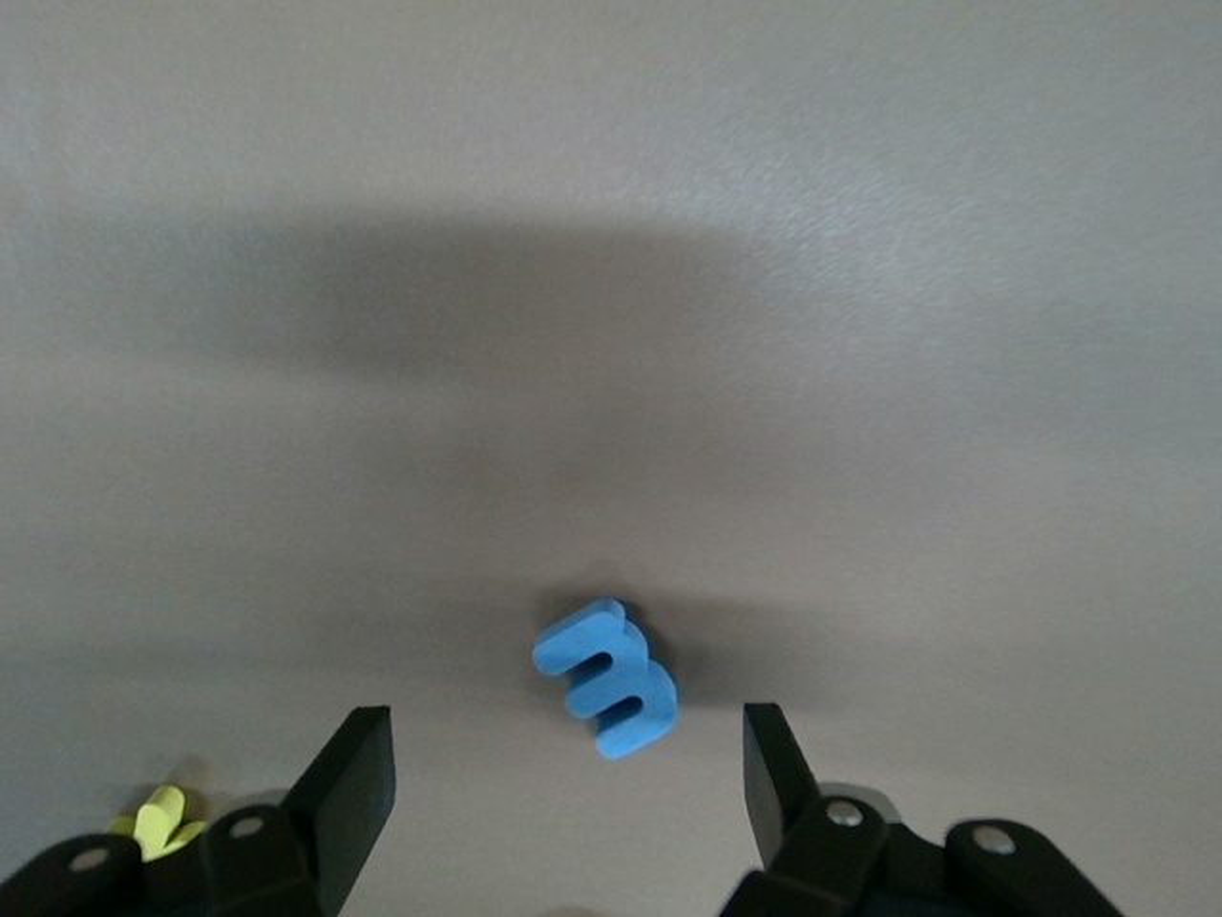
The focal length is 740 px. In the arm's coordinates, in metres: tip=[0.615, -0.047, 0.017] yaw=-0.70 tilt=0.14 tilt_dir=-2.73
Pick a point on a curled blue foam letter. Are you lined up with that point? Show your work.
Curled blue foam letter: at (617, 686)
Spot straight below the gripper: (573, 692)
Offset right in the image ≈ 0.011 m
Offset up in the image ≈ 0.003 m
Image right, in the arm's axes = (cos(yaw), sin(yaw)) = (cos(-0.70), sin(-0.70)) = (0.765, -0.644)
Image up, in the arm's axes = (-sin(yaw), cos(yaw)) = (0.644, 0.765)
Move = offset right · image right + offset up · image up = 0.011 · (0.765, -0.644) + 0.003 · (0.644, 0.765) = (0.010, -0.005) m
Goal = tip + move = (0.615, -0.047) + (0.010, -0.005) = (0.625, -0.052) m
Length of the move = √(0.010² + (-0.005)²) = 0.011 m
Lined up (within 0.02 m)? 0.011 < 0.02, so yes
